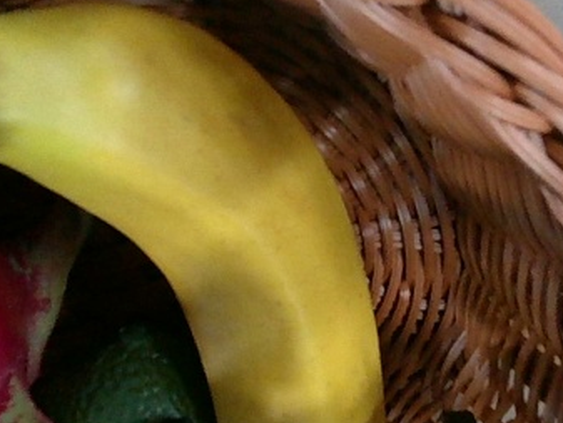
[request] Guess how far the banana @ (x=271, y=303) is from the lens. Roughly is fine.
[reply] 5 inches.
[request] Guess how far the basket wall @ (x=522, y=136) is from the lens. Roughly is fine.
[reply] 4 inches.
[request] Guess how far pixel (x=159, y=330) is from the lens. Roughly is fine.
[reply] 6 inches.
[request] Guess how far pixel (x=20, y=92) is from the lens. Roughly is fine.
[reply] 4 inches.
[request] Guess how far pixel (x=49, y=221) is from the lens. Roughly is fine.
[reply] 6 inches.
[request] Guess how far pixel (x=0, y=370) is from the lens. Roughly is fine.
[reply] 5 inches.
